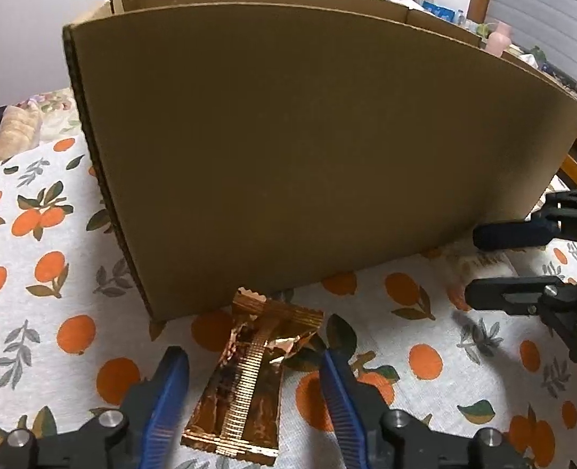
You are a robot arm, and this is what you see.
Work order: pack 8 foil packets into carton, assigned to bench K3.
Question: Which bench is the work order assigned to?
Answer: Bench K3

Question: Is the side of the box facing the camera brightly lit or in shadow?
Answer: The side of the box facing the camera is in shadow.

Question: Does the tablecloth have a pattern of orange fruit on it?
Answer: Yes, it does.

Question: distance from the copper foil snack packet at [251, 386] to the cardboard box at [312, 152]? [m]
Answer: 0.079

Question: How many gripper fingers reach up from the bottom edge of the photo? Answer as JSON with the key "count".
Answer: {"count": 2}

